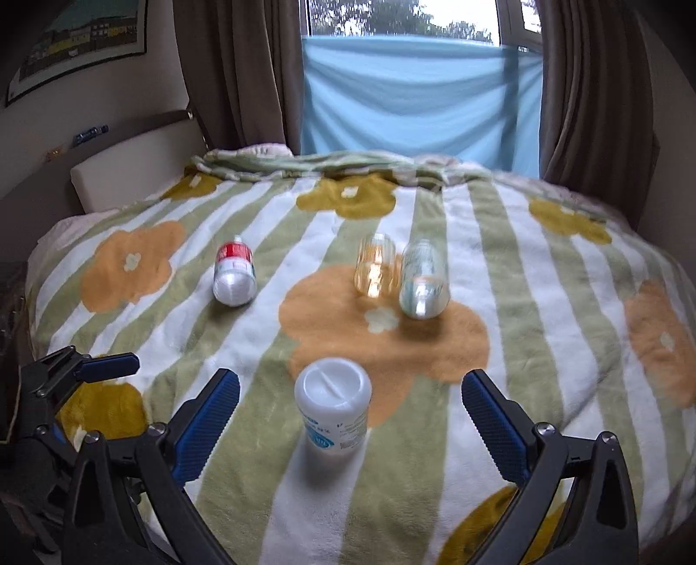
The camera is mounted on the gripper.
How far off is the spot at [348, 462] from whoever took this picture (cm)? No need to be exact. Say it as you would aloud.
twenty centimetres

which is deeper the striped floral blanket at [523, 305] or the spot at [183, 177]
the spot at [183, 177]

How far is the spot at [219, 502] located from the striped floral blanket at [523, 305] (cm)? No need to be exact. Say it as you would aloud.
forty-three centimetres

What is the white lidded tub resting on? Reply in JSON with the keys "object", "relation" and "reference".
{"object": "white lidded tub", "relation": "on", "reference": "blanket"}

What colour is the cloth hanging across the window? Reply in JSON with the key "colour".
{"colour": "light blue"}

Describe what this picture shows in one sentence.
A robot gripper is over a bed with a striped, flower-patterned blanket, where a white tub and some clear bottles or containers are lying, with a curtained window behind.

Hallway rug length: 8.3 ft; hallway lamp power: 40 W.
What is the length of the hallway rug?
8.3 ft

